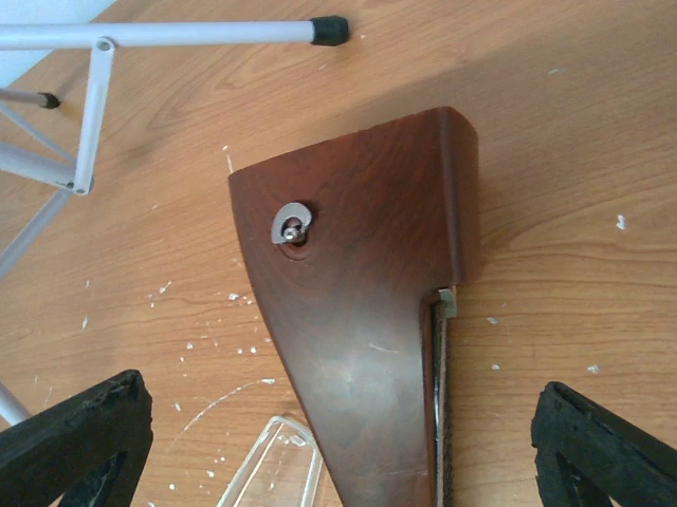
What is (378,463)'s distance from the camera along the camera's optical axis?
16.8cm

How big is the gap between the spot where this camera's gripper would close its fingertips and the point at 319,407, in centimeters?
8.7

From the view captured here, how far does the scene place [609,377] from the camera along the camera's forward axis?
0.184m

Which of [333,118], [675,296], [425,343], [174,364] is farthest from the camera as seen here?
[174,364]

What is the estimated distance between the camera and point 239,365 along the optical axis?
0.954 ft

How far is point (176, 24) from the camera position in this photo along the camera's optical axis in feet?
0.826

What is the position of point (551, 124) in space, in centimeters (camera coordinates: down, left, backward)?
(-6.7, -11.2, -21.6)

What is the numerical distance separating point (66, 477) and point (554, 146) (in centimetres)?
23.3

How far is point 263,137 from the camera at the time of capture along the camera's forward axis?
320mm

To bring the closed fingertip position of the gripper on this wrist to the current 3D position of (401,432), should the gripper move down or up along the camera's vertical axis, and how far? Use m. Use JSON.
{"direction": "down", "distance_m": 0.039}

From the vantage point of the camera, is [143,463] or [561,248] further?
[561,248]

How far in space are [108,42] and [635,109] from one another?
0.947ft

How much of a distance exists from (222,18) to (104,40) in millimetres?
167

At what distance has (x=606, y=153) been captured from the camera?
200 mm

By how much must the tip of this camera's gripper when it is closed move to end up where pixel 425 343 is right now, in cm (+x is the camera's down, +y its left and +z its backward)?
(0.2, -3.1, -6.0)

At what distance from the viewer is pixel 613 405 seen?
0.595 feet

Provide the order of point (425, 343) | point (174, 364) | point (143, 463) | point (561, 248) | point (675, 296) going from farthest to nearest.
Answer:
point (174, 364), point (561, 248), point (675, 296), point (425, 343), point (143, 463)

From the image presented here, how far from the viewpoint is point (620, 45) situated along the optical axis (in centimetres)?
20.6

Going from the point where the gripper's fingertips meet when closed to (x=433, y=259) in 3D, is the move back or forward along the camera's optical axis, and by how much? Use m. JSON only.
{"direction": "forward", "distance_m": 0.054}

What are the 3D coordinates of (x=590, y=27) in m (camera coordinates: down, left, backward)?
(-0.118, -0.133, -0.215)

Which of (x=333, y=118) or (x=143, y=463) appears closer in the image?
(x=143, y=463)

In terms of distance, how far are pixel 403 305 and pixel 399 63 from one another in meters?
0.185

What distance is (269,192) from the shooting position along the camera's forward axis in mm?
175

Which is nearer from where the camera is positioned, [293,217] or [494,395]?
[293,217]

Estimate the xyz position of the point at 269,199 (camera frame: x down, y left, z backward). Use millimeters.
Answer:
(-22, 29, -175)

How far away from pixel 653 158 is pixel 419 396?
15.6 cm

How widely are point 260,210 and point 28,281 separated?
1.431 feet
